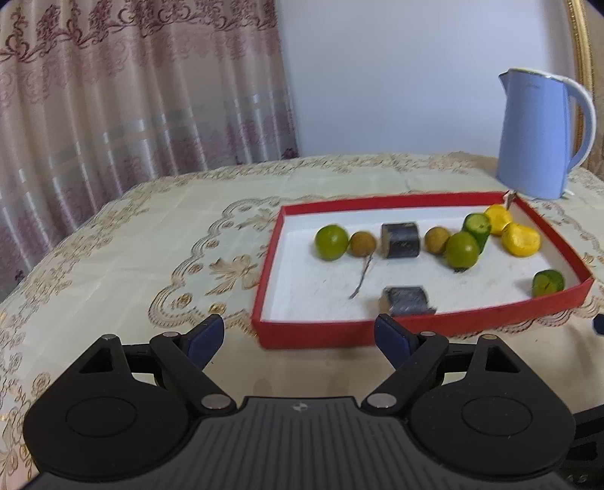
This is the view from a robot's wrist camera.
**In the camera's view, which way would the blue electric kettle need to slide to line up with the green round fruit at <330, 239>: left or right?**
Left.

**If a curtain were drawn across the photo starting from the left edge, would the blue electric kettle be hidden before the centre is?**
No.

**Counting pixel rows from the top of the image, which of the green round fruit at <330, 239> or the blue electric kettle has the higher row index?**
The green round fruit.

